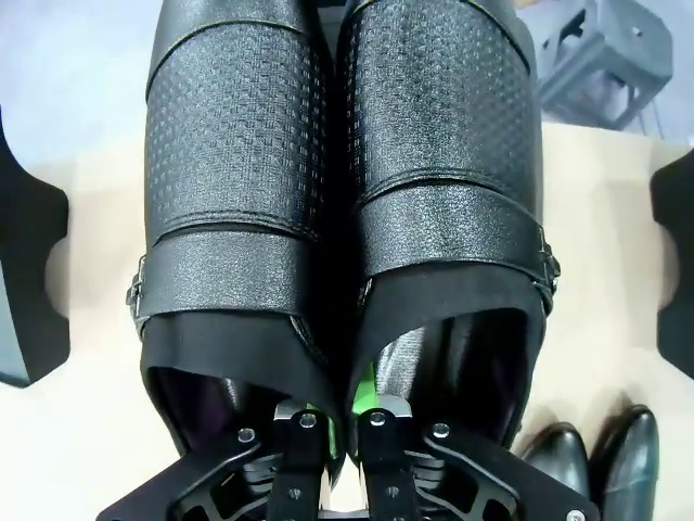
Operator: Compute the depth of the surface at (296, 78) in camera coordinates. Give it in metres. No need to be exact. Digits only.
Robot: 0.12
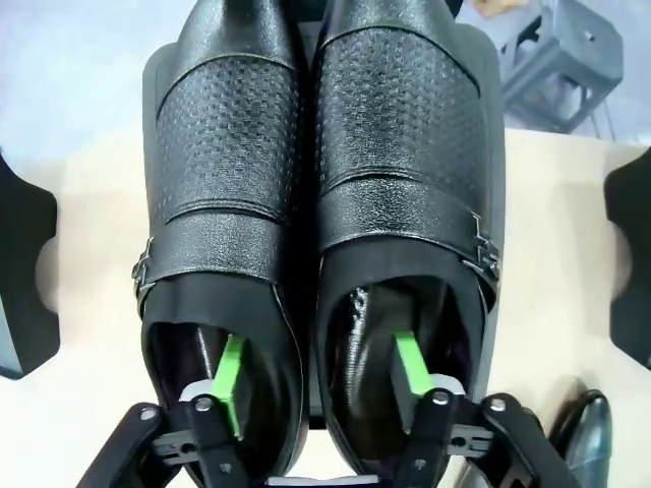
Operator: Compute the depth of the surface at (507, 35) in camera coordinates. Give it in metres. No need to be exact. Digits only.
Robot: 1.05
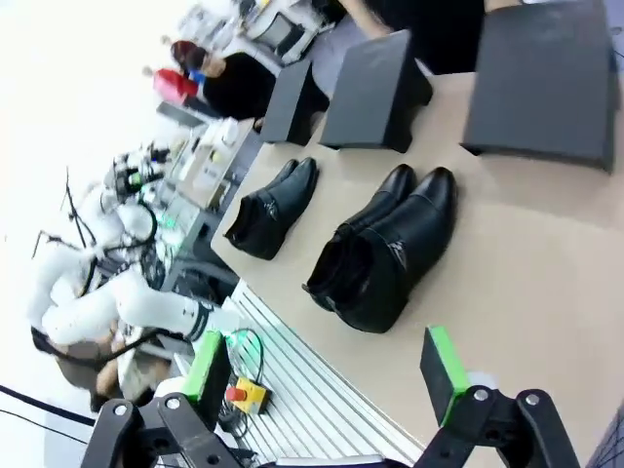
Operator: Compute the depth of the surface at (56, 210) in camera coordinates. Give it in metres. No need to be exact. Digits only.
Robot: 4.08
